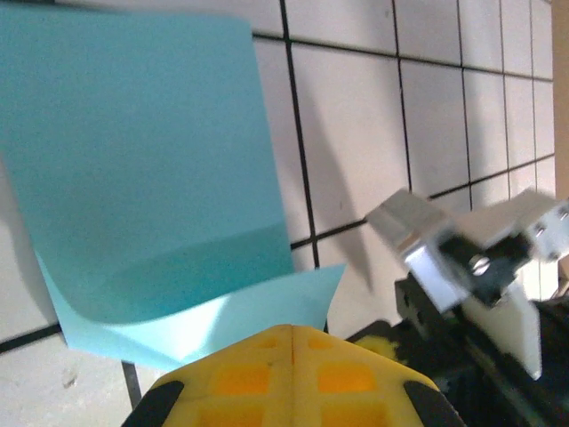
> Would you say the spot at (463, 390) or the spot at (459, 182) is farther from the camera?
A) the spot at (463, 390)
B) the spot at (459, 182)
B) the spot at (459, 182)
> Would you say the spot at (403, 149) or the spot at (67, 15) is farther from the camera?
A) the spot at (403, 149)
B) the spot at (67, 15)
A) the spot at (403, 149)
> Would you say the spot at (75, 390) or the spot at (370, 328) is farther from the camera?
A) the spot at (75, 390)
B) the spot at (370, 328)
B) the spot at (370, 328)
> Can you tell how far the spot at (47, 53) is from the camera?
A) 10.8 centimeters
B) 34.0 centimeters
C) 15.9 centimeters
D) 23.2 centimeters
A) 10.8 centimeters
